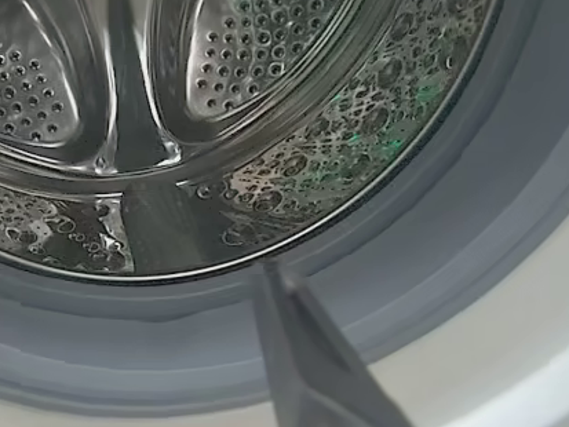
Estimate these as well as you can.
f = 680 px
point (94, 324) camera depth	28.9 centimetres
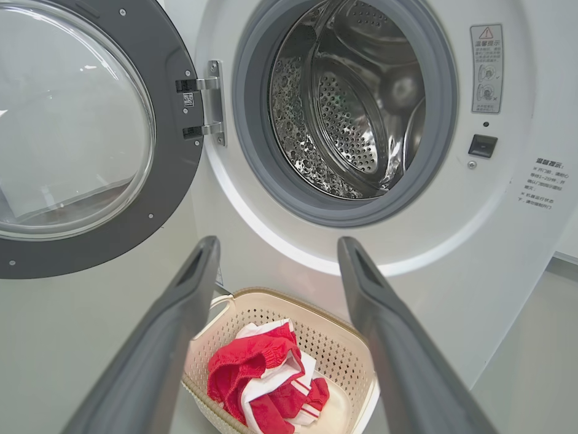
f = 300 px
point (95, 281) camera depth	74.9 centimetres
